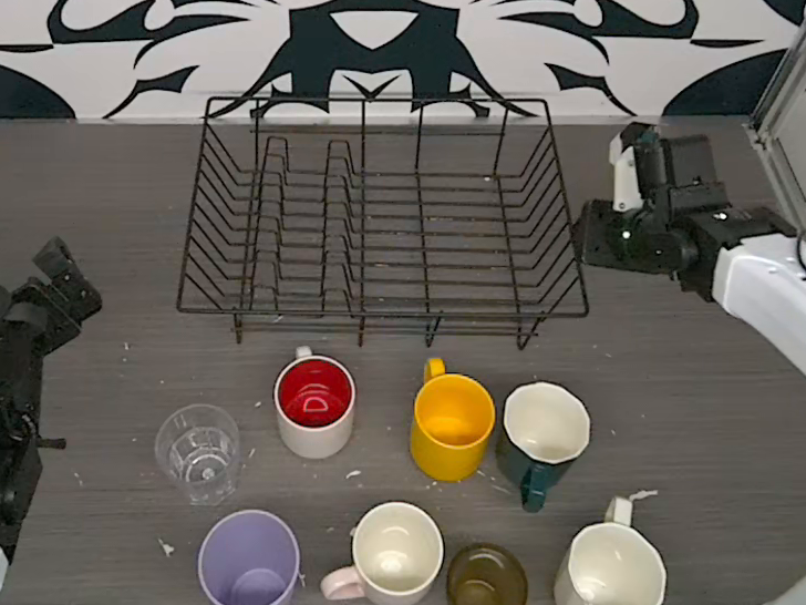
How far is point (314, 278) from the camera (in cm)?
100.4
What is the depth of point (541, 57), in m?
1.204
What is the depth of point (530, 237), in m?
1.067
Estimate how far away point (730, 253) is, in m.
0.627
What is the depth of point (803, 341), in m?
0.564
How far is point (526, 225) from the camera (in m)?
1.083
